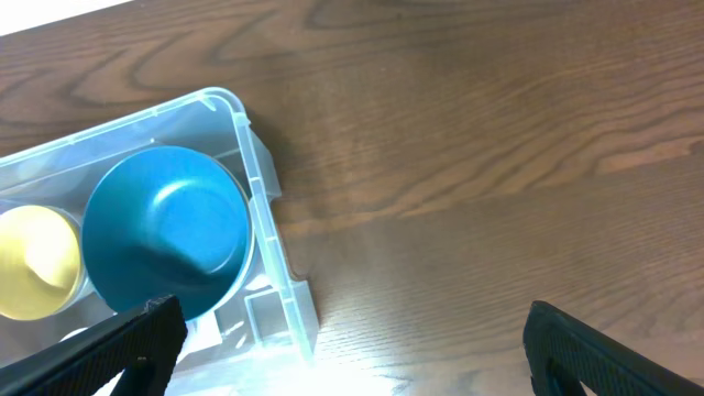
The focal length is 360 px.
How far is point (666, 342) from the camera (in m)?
0.372
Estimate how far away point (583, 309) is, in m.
0.383
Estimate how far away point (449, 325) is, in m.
0.395
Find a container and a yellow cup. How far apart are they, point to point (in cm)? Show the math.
Container: at (262, 329), depth ≈ 41.2 cm
Yellow cup: at (42, 273), depth ≈ 39.7 cm
Gap in the image plane ≈ 25.4 cm
Depth gap = 41.2 - 39.7 = 1.5 cm
Straight-line distance = √(gap in the image plane² + depth gap²) = √(25.4² + 1.5²) = 25.4 cm
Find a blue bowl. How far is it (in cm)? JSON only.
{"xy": [167, 235], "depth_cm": 39.6}
